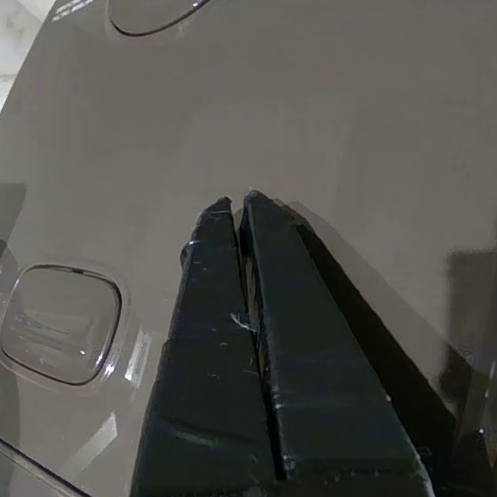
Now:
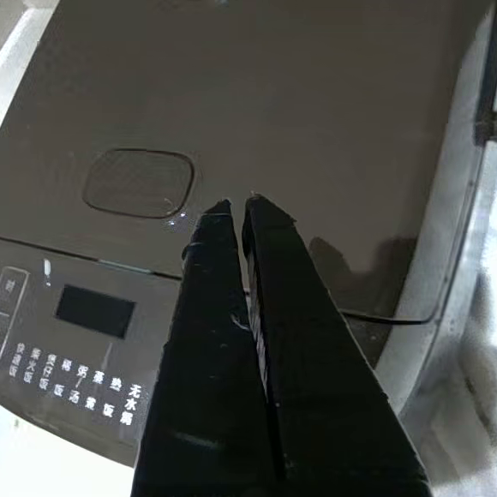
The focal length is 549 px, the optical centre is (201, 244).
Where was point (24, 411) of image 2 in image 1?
out of view
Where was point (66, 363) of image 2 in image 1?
out of view
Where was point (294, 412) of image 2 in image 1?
on the gripper
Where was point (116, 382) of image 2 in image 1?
out of view
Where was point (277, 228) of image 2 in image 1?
on the gripper
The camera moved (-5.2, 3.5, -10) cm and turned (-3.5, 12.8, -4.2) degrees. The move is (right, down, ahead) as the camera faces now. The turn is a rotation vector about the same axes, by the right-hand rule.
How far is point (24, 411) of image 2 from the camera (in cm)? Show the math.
Same point in image 1: out of view, so can't triangulate
Estimated depth ≈ 24.6 cm
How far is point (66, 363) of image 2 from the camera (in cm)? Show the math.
Same point in image 1: out of view, so can't triangulate
Estimated depth ≈ 23.9 cm
